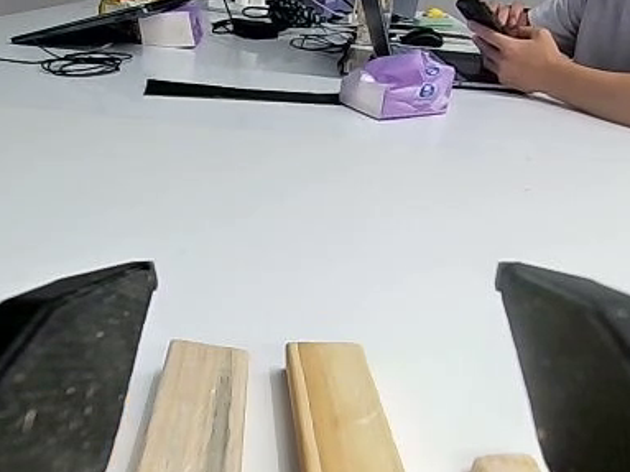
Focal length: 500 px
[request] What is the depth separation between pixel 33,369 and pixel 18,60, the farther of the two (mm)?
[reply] 652 mm
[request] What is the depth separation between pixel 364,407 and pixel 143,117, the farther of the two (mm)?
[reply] 354 mm
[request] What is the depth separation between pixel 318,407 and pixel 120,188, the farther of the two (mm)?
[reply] 202 mm
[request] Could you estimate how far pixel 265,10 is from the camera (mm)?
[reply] 1240 mm
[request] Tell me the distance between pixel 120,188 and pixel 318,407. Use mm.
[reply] 271 mm
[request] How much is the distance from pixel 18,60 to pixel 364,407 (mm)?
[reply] 743 mm
